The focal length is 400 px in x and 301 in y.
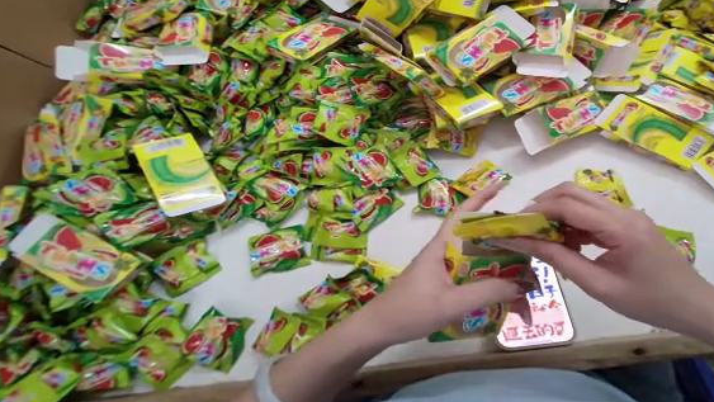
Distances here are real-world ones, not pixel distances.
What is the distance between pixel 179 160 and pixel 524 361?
426 mm

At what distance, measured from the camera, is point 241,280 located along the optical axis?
0.48 m

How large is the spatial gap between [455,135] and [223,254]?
30.1 cm

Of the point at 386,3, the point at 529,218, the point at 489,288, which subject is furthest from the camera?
the point at 386,3

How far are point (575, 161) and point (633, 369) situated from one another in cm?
30.9

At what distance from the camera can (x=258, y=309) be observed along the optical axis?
46.7cm

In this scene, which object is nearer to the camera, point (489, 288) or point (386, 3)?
point (489, 288)

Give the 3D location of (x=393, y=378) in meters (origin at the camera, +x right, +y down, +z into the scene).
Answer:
(0.037, 0.188, 0.391)

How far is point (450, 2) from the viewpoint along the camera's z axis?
35.5cm

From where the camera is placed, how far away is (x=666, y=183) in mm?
392

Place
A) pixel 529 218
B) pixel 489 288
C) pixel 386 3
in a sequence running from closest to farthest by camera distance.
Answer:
pixel 529 218 < pixel 489 288 < pixel 386 3

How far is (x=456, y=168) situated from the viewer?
45.1 centimetres

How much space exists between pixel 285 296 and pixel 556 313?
26.0cm

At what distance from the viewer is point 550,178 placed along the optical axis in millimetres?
424

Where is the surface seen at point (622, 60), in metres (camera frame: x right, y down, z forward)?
(0.288, -0.196, 0.364)

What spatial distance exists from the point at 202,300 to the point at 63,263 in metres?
0.13

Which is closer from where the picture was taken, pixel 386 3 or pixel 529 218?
pixel 529 218

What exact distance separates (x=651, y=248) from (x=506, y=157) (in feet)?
0.83

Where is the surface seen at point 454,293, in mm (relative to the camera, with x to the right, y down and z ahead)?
(62, 72, 262)

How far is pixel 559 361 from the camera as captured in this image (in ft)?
1.20

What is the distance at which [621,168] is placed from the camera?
0.41m

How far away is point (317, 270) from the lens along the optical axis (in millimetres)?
463
